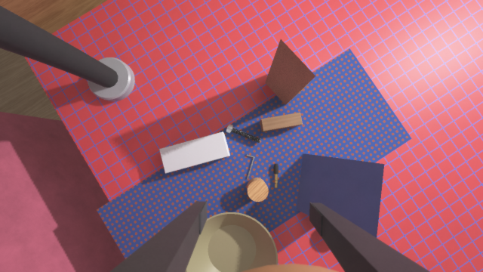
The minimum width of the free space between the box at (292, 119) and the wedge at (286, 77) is 2.4 cm.
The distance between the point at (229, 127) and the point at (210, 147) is 5.9 cm.
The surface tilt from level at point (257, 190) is 0°.
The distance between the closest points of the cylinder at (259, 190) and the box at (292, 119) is 9.6 cm.
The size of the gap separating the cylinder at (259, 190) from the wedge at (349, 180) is 6.8 cm.
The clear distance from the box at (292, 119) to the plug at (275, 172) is 6.9 cm.
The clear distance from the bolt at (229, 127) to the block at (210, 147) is 0.5 cm.
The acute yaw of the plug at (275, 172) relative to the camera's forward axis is 4°.
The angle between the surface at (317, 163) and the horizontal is 62°.
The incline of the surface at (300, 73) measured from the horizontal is 90°.
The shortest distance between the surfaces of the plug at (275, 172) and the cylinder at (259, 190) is 1.7 cm.
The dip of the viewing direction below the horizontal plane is 87°.
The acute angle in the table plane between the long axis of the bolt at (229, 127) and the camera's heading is 64°.
